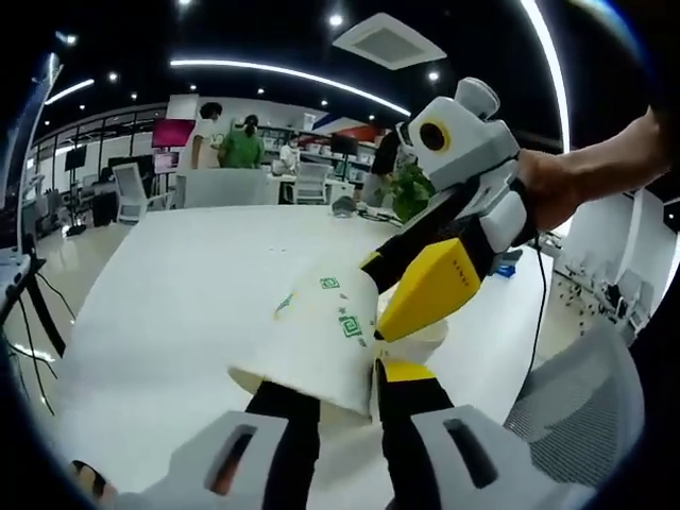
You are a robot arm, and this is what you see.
Operator: what's the real distance the spot at (400, 88) to the desk near (159, 308)
Robot: 15.9 feet.
Operator: distance camera the desk near (159, 308)
Robot: 0.9 feet.
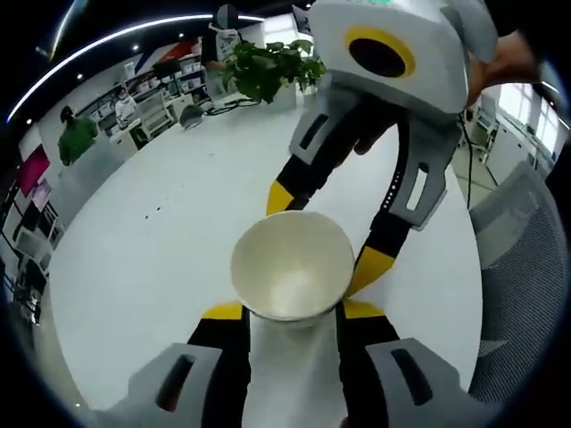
Operator: what's the real distance the spot at (187, 84) to the white paper cup near (292, 267)
Robot: 17.8 feet.
Operator: distance camera the spot at (182, 261)
Robot: 0.8 feet.
